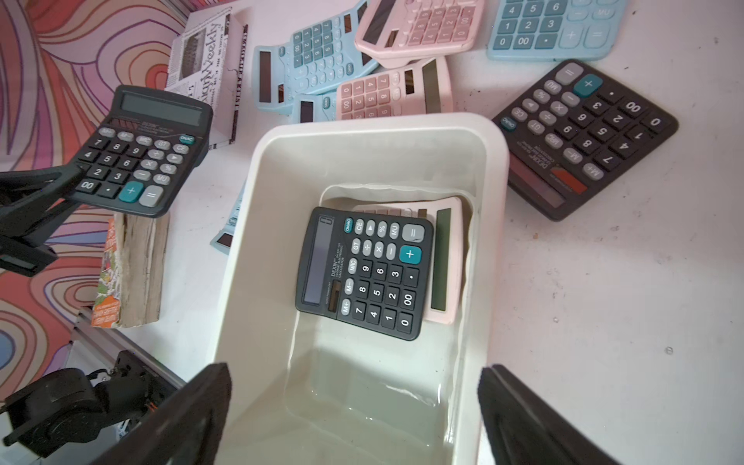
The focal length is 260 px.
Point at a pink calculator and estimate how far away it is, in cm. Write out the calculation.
Pixel: (407, 31)
Edge pixels: (356, 34), (476, 34)
Size in the image = 476 - 356 = 120 px
True size ≈ 14.8 cm
Distance = focal length × true size / size in the image = 260 × 14.8 / 120 = 32.1 cm
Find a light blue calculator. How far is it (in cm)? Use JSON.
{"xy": [319, 60], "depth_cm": 39.7}
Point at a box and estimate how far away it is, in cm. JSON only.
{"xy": [345, 394], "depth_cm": 31.8}
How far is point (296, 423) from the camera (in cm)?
29.0
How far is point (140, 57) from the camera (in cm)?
62.1
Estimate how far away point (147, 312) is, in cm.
47.0
